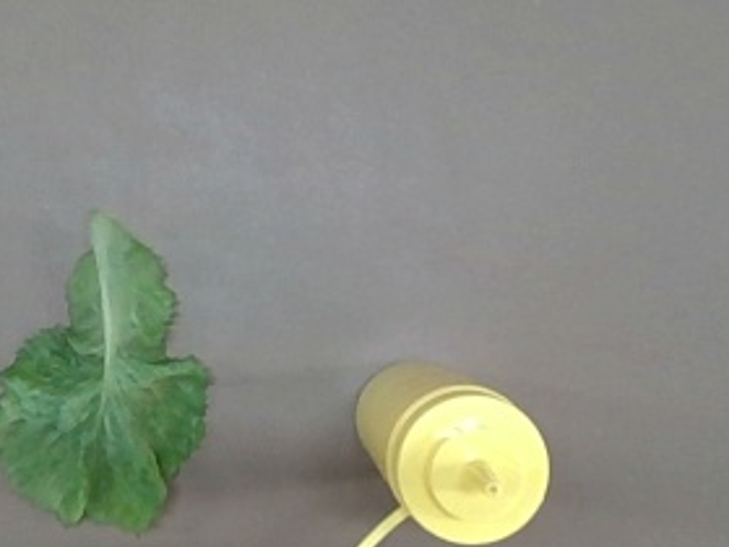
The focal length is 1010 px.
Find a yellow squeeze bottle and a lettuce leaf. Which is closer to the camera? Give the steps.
Yellow squeeze bottle: at (462, 457), depth ≈ 39.6 cm
Lettuce leaf: at (97, 418), depth ≈ 55.5 cm
Depths: 39.6 < 55.5
Answer: yellow squeeze bottle
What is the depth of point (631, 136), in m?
0.56
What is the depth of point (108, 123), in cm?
56.8
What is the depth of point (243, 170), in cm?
56.7
